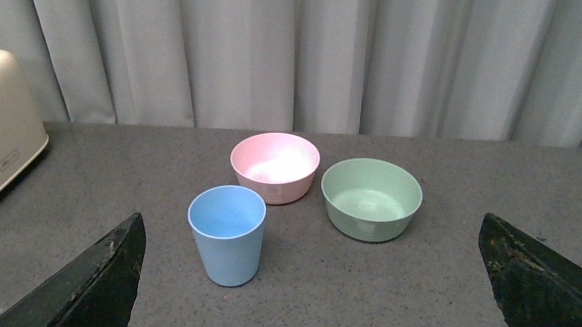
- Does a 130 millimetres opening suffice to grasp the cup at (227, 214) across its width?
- yes
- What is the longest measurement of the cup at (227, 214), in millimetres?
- 102 millimetres
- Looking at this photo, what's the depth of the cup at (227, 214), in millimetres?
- 450 millimetres
